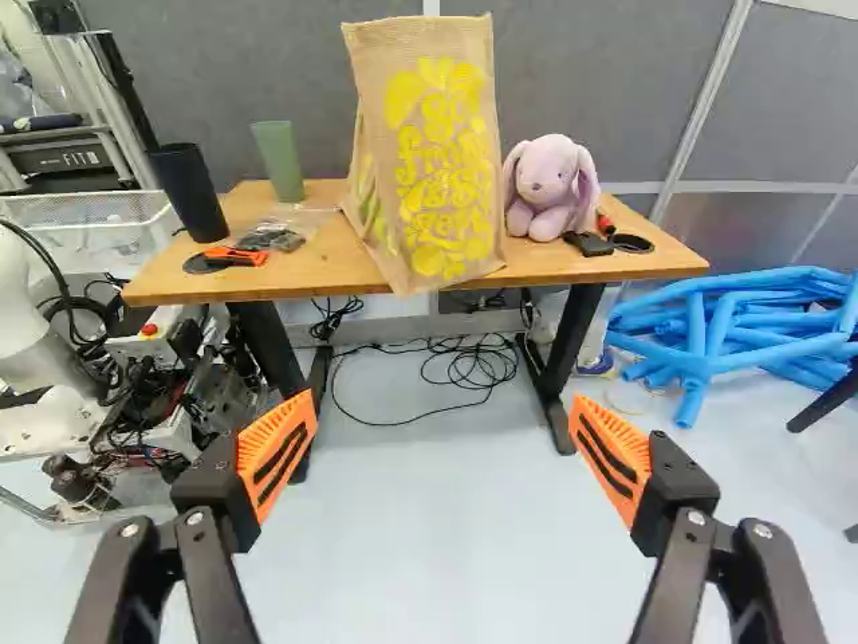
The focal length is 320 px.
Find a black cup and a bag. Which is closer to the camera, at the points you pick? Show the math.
Black cup: pixel (177, 161), depth ≈ 54.8 cm
Bag: pixel (424, 200), depth ≈ 45.5 cm
Comparison: 45.5 < 54.8
Answer: bag
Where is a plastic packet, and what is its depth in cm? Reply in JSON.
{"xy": [287, 227], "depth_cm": 66.0}
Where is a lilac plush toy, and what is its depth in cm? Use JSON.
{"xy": [550, 171], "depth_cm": 59.3}
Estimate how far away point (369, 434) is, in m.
1.124
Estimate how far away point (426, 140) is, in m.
0.414
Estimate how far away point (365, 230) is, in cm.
62.9
